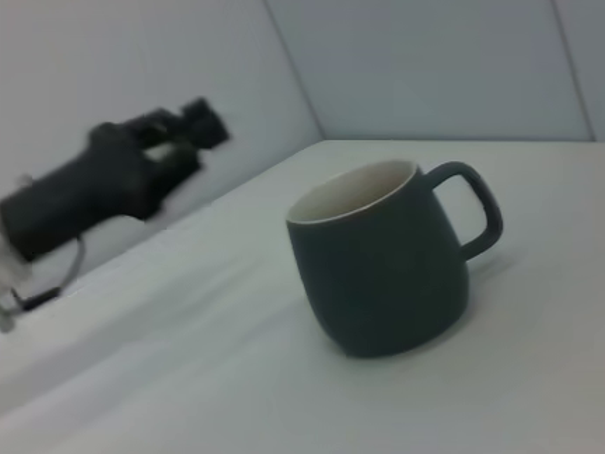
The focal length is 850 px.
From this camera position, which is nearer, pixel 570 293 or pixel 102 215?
pixel 570 293

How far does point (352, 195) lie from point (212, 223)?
0.343 metres

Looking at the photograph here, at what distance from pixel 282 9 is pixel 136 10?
14.2 centimetres

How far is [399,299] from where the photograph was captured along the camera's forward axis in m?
0.447

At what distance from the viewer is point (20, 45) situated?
0.775 m

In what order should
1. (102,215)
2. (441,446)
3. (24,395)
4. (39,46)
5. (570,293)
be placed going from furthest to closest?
(39,46) → (24,395) → (102,215) → (570,293) → (441,446)

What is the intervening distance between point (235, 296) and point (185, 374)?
0.098m

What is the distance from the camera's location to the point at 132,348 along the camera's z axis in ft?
2.021

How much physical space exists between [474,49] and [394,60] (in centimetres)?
10.2

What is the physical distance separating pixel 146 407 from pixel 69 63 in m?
0.401

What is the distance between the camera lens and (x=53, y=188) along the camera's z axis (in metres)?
0.516

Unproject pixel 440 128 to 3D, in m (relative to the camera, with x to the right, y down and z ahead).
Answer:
(0.123, -0.088, 0.753)

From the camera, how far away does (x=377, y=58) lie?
2.516 ft

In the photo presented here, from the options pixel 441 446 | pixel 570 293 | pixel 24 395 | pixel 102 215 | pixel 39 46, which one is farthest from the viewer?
pixel 39 46

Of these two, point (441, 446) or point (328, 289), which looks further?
point (328, 289)

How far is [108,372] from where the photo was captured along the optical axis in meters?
0.592

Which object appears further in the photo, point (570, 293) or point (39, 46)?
point (39, 46)

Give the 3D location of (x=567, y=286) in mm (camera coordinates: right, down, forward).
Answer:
(143, 32, 456)

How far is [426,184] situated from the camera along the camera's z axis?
459 millimetres

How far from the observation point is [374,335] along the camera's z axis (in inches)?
17.98

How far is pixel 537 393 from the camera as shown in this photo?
382 mm

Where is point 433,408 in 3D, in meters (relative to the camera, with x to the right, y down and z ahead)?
(0.062, 0.086, 0.402)

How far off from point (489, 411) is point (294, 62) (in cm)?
57.0
